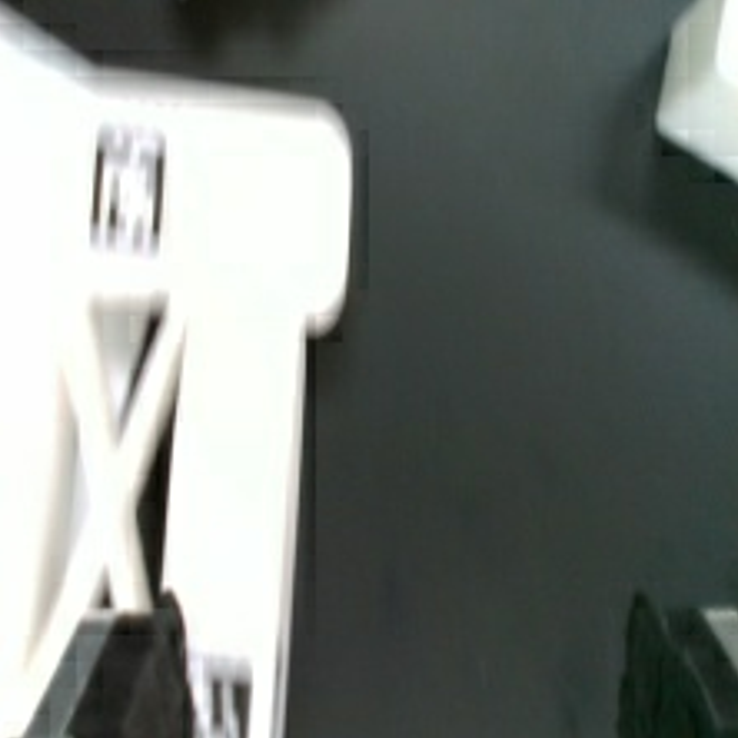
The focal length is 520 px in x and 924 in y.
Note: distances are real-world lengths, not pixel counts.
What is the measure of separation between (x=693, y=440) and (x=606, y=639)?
47 mm

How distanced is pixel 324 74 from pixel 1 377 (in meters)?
0.11

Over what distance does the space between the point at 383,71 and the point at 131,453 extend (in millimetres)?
104

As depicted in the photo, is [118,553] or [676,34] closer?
[118,553]

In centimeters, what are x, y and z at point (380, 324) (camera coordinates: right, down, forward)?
(0.4, -0.8, 17.2)

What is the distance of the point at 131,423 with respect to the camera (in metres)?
0.15

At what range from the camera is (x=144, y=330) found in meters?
0.17

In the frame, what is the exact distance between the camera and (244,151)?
0.503 feet

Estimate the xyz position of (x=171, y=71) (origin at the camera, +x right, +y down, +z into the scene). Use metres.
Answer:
(-0.065, -0.055, 0.174)

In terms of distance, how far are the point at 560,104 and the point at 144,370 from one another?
0.474 ft

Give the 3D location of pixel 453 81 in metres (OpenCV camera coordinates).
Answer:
(0.028, -0.054, 0.176)

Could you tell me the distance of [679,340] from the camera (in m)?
0.17

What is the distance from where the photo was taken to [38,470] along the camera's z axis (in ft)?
0.50

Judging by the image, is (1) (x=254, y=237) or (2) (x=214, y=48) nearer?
(1) (x=254, y=237)

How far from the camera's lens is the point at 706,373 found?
0.569ft

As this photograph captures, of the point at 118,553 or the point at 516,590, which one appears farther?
the point at 516,590

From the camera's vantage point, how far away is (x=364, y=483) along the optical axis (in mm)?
170

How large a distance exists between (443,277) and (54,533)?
0.13m

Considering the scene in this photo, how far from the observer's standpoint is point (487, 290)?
17.3cm

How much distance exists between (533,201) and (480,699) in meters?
0.09

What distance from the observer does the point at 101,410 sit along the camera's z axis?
0.15 m
